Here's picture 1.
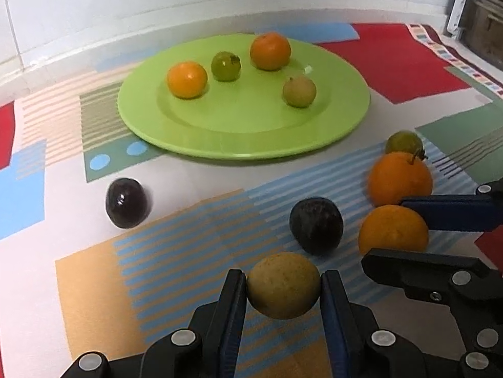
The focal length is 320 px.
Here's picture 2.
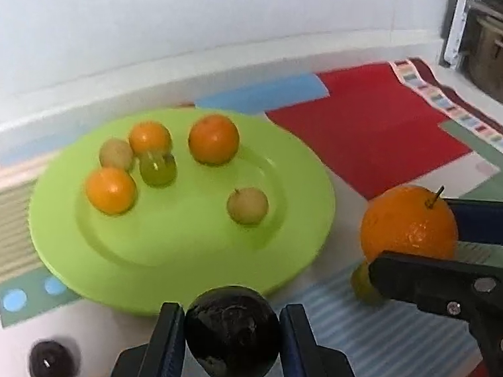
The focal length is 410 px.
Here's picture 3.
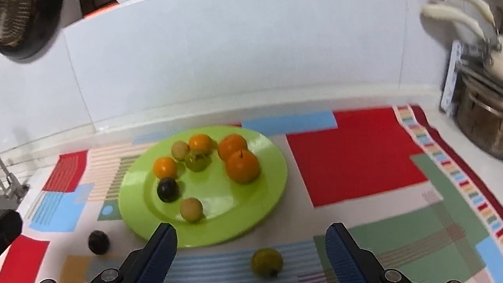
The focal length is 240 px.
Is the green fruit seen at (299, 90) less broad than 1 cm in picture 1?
Nope.
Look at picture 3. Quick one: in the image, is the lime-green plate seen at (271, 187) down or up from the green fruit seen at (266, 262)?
Up.
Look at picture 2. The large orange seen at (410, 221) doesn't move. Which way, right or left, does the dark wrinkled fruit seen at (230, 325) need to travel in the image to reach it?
Right.
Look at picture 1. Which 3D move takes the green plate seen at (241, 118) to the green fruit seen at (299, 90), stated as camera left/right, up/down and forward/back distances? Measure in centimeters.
Right: 4.5 cm / up: 2.3 cm / forward: 0.0 cm.
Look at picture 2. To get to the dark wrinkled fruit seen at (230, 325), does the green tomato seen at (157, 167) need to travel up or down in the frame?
Down.
